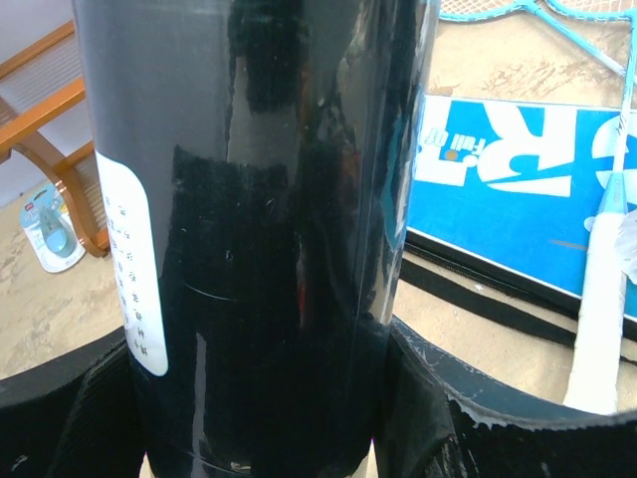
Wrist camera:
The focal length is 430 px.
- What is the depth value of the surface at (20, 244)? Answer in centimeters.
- The camera is 53.7 cm from the surface at (20, 244).
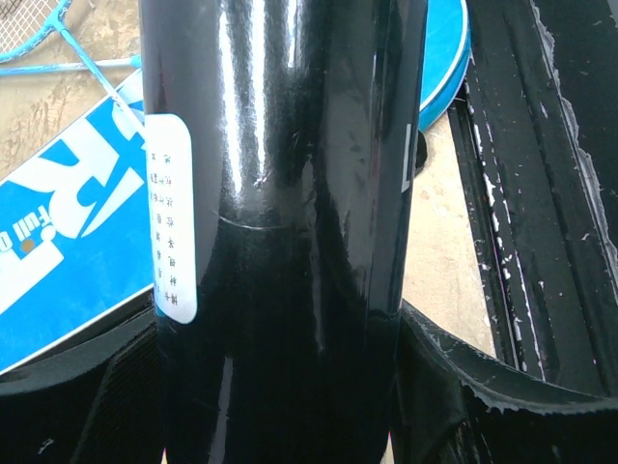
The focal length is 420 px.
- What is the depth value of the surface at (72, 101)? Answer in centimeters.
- The camera is 41.2 cm from the surface at (72, 101).
